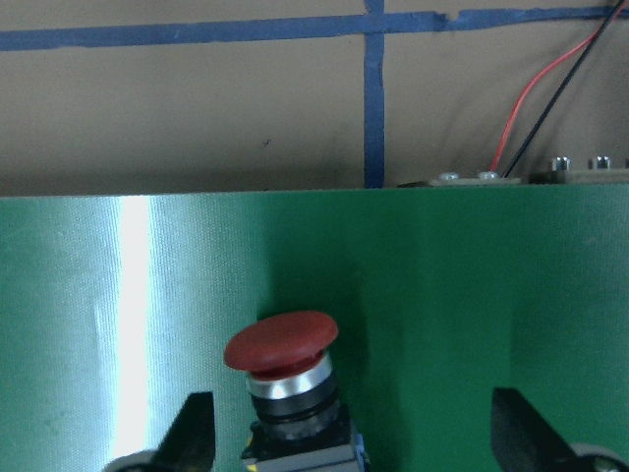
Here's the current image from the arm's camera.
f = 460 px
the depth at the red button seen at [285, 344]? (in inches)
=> Roughly 5.9 inches
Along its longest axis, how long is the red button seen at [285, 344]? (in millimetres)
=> Roughly 40 millimetres
